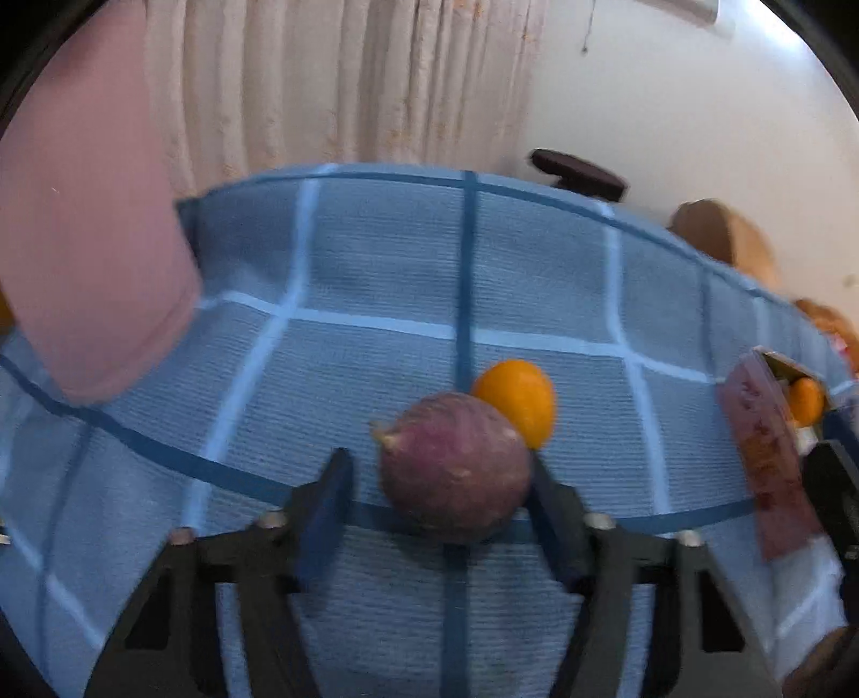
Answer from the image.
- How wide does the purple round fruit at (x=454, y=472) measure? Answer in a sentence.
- The purple round fruit at (x=454, y=472) has a width of 43 millimeters.
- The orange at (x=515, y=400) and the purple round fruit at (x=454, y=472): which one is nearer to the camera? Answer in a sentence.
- In the depth comparison of the orange at (x=515, y=400) and the purple round fruit at (x=454, y=472), the closer one is the purple round fruit.
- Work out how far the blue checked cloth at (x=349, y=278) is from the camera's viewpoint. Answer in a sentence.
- As far as I can tell, the blue checked cloth at (x=349, y=278) is 189 millimeters from the camera.
